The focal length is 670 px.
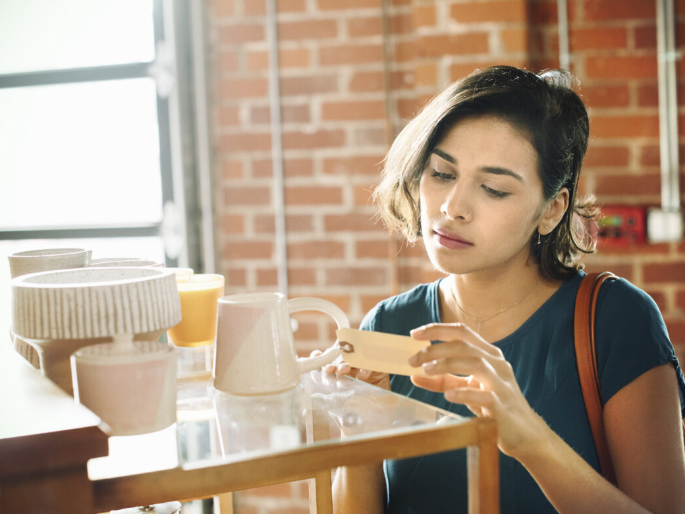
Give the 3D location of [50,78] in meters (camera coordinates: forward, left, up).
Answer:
(1.85, 0.81, 0.50)

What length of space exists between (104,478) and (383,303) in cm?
85

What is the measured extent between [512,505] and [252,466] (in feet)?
2.03

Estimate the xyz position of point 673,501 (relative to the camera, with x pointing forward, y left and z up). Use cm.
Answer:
(93, -46, -34)

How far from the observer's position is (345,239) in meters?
1.83

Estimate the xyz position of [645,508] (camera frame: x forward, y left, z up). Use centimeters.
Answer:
(93, -42, -35)

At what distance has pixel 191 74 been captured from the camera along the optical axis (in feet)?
6.12

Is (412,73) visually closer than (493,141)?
No

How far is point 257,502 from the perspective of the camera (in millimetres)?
1904

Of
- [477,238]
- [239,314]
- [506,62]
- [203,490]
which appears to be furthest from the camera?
[506,62]

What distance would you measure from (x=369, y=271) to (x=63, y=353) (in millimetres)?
1190

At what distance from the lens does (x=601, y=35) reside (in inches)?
66.2

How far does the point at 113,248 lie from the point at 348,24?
911mm

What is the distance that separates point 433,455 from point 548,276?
0.38m

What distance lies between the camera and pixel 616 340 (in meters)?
1.04

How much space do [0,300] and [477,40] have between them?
1.53 meters

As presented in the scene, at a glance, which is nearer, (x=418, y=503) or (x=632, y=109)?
(x=418, y=503)

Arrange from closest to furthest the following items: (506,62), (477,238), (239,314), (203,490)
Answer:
(203,490)
(239,314)
(477,238)
(506,62)

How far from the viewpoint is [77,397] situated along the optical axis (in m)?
0.62

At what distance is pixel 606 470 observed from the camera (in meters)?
1.02

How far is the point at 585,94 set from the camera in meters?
1.70

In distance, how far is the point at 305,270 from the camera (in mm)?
1857

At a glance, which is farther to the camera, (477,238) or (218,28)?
(218,28)
